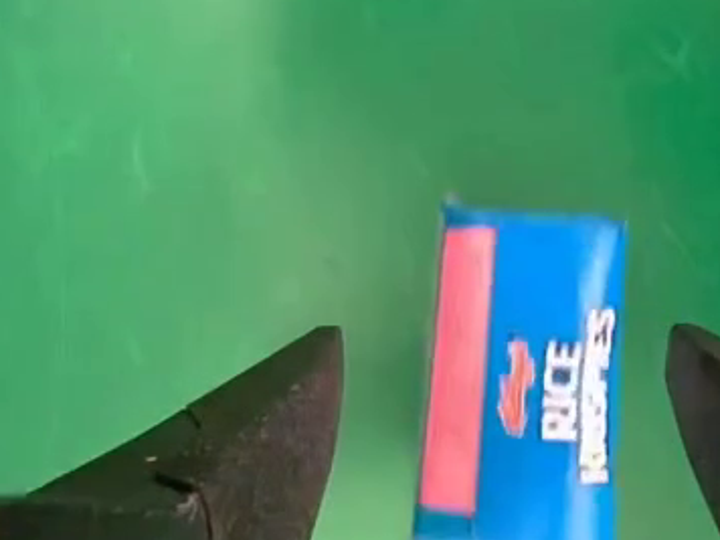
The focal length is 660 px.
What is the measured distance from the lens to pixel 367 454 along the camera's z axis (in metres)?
0.250

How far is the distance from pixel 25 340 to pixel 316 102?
0.143 m

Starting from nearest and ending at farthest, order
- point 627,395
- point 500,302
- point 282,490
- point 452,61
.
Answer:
point 282,490, point 500,302, point 627,395, point 452,61

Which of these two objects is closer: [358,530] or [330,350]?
[330,350]

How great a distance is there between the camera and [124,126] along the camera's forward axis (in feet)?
0.910

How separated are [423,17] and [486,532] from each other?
21.6cm

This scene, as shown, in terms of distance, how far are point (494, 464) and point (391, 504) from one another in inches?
5.42

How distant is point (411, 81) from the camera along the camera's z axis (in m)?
0.268

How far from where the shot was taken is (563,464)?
0.117 m

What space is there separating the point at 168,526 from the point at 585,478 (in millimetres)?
84

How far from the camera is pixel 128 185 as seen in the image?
27.4 cm

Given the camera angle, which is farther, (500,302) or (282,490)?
(500,302)

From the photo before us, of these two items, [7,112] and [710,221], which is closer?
[710,221]

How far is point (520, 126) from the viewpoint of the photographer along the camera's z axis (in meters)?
0.260

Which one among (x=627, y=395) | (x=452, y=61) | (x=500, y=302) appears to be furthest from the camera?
(x=452, y=61)

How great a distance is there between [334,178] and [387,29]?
0.067 meters

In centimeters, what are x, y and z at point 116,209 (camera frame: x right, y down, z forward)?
(-9.3, -2.4, 27.3)

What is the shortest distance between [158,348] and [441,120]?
141 millimetres

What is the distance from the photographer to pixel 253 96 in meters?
0.274

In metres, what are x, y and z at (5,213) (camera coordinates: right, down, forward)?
(-0.136, -0.022, 0.277)

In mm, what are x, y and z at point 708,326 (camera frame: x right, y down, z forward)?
(137, 23, 242)

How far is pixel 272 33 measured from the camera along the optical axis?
276mm

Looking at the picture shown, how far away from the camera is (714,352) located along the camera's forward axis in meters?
0.087
